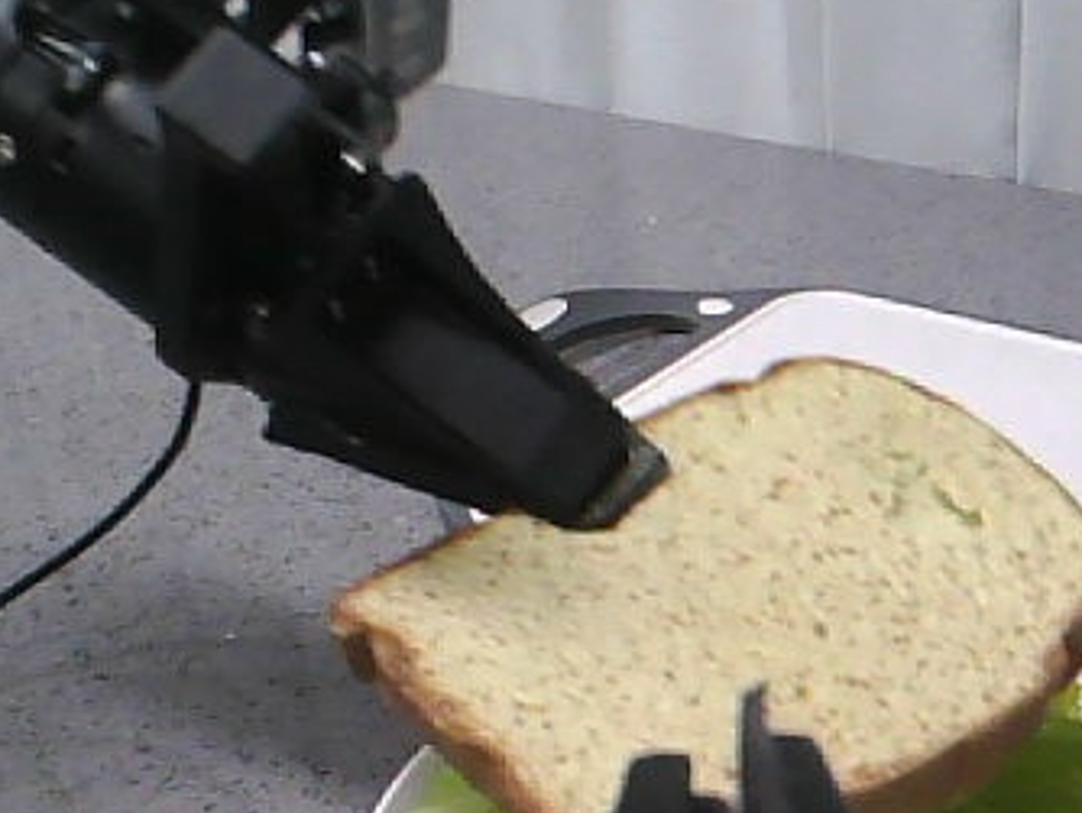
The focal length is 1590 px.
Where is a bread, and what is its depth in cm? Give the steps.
Pixel: (850, 552)
Edges: (485, 791), (1044, 470)
Apparent size = √((1044 - 485)² + (791 - 470)²) = 645 px
Actual size ≈ 14.5 cm
Distance from the camera = focal length · actual size / apparent size = 1590 · 14.5 / 645 = 35.7 cm
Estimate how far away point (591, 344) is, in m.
0.67
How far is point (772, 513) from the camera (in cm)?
35.3
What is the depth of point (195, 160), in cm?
29.4
